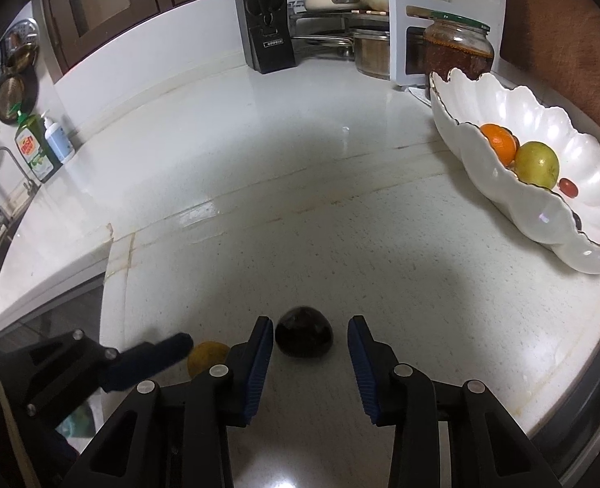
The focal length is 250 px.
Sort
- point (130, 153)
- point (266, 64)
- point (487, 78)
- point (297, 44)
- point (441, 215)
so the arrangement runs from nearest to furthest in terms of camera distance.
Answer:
point (441, 215)
point (487, 78)
point (130, 153)
point (266, 64)
point (297, 44)

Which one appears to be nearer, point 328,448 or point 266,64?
point 328,448

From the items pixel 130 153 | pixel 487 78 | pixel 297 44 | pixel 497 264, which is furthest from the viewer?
pixel 297 44

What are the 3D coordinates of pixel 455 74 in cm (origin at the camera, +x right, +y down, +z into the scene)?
(17.2, -19.5, 19.8)

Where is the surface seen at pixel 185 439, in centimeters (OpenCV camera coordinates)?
(-3.1, 5.0, 4.6)

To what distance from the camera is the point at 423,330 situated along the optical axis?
0.121 metres

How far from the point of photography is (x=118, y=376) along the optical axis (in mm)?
88

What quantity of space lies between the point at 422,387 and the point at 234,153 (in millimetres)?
259

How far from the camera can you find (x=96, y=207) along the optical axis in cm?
25.2

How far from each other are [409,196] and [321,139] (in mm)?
114

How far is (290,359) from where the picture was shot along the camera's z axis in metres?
0.123

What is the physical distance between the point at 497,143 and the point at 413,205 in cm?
11.0

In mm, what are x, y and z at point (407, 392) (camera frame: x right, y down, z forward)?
(32, 45, 62)

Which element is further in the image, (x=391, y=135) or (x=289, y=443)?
(x=391, y=135)

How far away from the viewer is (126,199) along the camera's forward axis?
24.4 centimetres

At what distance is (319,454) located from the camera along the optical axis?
90 mm

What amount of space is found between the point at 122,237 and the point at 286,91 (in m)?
0.319

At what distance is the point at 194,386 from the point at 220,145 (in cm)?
26.4

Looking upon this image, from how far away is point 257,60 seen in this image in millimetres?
428

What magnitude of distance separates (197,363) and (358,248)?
11.7cm

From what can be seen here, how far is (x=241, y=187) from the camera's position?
21.3 cm

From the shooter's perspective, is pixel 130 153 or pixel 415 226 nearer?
pixel 415 226

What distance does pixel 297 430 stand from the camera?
99mm
